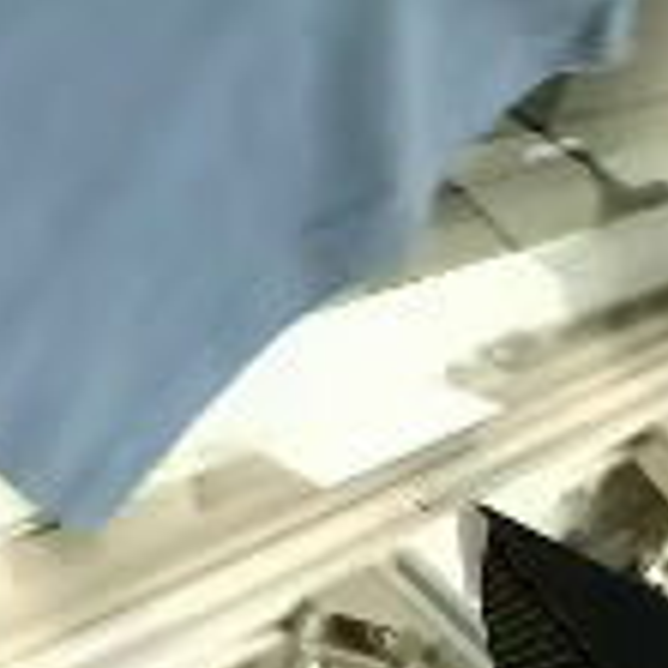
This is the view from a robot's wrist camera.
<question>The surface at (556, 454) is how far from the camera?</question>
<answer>52.7 cm</answer>
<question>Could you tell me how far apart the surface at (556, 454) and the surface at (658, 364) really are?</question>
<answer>8.2 cm</answer>
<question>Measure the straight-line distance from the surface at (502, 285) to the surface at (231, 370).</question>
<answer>12.2 cm</answer>
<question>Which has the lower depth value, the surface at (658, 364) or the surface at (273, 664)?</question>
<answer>the surface at (273, 664)</answer>
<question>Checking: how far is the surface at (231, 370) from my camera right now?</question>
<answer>35.4 cm</answer>
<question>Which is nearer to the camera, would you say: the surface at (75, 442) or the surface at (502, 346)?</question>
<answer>the surface at (75, 442)</answer>
